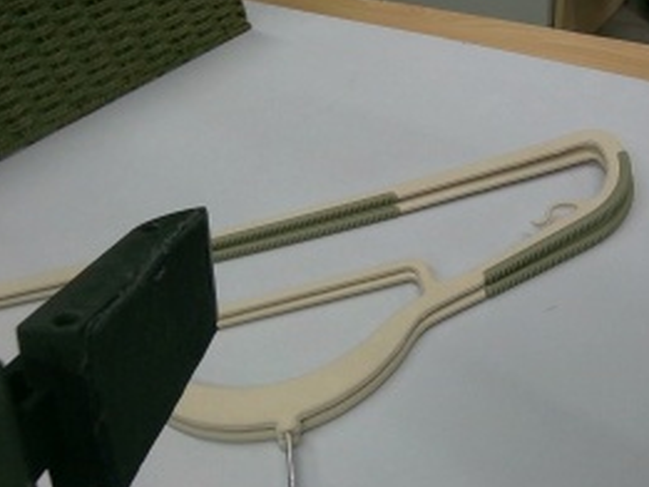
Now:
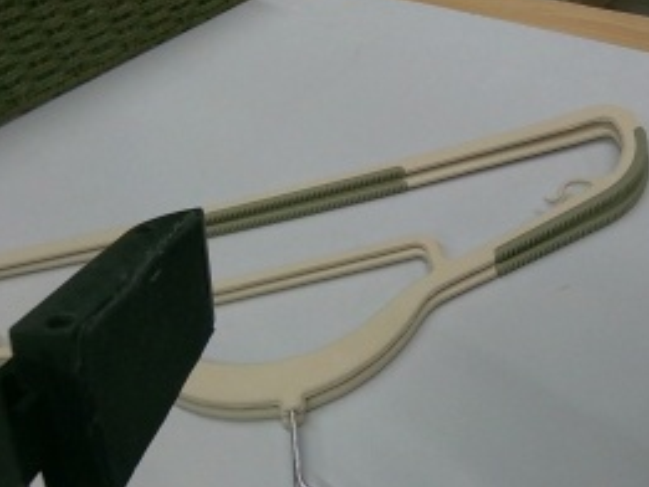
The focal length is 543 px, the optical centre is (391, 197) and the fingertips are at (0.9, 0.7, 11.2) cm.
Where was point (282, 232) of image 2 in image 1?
[276, 258]
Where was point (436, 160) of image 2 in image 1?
[429, 185]
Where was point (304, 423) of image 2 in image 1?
[299, 445]
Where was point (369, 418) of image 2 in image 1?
[363, 438]
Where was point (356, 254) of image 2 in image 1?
[348, 279]
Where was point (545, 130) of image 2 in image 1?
[533, 155]
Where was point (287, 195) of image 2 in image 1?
[281, 222]
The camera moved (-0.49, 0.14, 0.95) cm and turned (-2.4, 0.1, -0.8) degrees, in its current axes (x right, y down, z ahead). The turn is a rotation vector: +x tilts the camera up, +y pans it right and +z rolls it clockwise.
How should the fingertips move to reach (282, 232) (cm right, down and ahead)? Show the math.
In image 1: (276, 258)
Lens distortion: small
Corrected for the turn = (276, 258) rotated by (2.4, -0.1, 0.8) degrees = (275, 233)
Parallax in x = 275 − 282 = -7 px, too small to triangulate
Estimated depth ≈ 28.9 cm
Right of the camera = (x − centre x) × depth ÷ focal length = (282 − 391) × 28.9 ÷ 543 = -5.8 cm
Down from the camera = (y − centre y) × depth ÷ focal length = (232 − 197) × 28.9 ÷ 543 = 1.9 cm
Offset = (right, down, depth) − fingertips = (-5.8, 1.9, 28.9) − (0.9, 0.7, 11.2) = (-6.7, 1.2, 17.7) cm
Would closing now pinch that exact spot? no
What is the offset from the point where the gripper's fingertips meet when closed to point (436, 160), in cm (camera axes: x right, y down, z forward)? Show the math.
In image 1: (429, 185)
Lens distortion: small
Corrected for the turn = (429, 185) rotated by (2.4, -0.1, 0.8) degrees = (428, 163)
Parallax in x = 428 − 436 = -8 px, too small to triangulate
Estimated depth ≈ 31.1 cm
Right of the camera = (x − centre x) × depth ÷ focal length = (436 − 391) × 31.1 ÷ 543 = 2.6 cm
Down from the camera = (y − centre y) × depth ÷ focal length = (160 − 197) × 31.1 ÷ 543 = -2.1 cm
Offset = (right, down, depth) − fingertips = (2.6, -2.1, 31.1) − (0.9, 0.7, 11.2) = (1.7, -2.8, 19.9) cm
Would closing now pinch that exact spot? no
